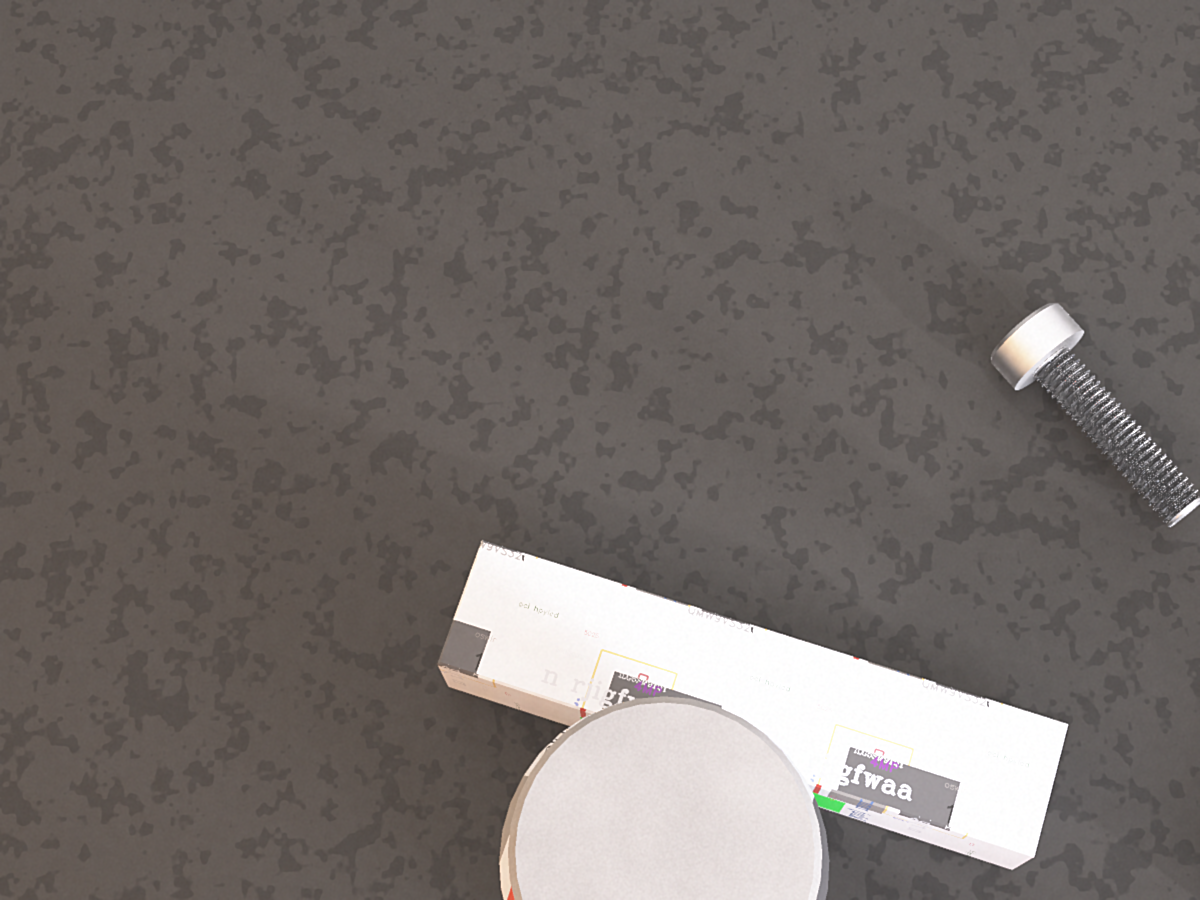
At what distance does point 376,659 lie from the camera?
645 mm

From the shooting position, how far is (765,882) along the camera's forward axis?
47.4 cm

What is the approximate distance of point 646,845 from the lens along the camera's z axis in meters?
0.478

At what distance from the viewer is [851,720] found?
59.7 cm

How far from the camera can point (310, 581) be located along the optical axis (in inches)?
25.77

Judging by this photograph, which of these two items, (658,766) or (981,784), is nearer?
(658,766)

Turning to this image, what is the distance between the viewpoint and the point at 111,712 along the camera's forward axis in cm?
64.2

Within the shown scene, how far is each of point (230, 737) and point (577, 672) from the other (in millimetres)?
124

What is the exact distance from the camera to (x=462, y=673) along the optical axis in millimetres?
608

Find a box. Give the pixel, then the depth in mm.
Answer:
(776,682), 602 mm

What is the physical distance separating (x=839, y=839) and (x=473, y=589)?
0.475 ft

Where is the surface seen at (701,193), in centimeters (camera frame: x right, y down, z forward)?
(3.7, -9.4, 69.8)

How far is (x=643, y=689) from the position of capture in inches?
23.70

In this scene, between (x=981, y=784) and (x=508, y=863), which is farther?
(x=981, y=784)

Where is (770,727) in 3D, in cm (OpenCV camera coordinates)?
(5.3, 8.7, 59.7)

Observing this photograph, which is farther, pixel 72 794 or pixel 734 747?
pixel 72 794

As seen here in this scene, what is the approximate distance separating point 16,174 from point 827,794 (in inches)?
14.62

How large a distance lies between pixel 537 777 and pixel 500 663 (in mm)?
124
